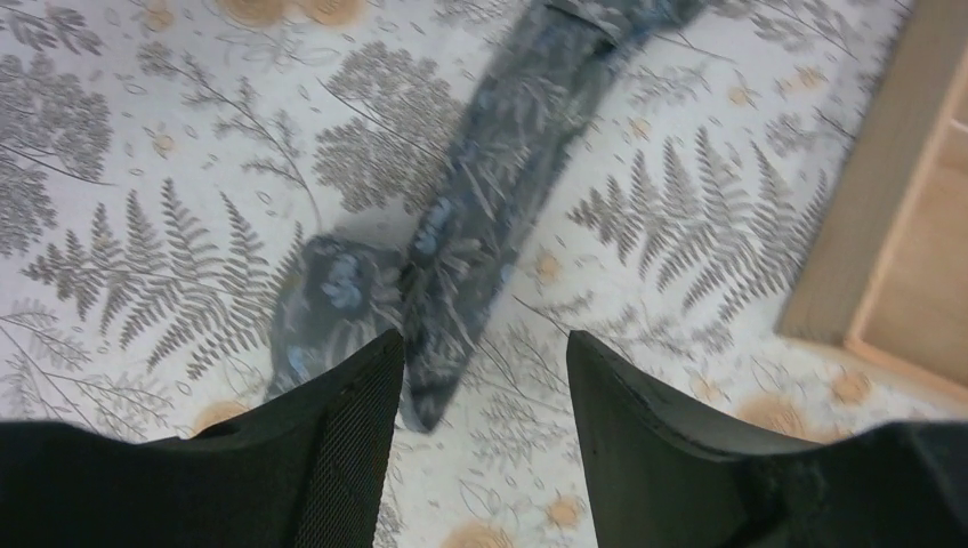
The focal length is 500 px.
The left/right displacement of the wooden tray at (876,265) relative to the tool tip is 18 cm right.
The along-axis distance from the fingertips to the wooden tray works out to 7 cm.
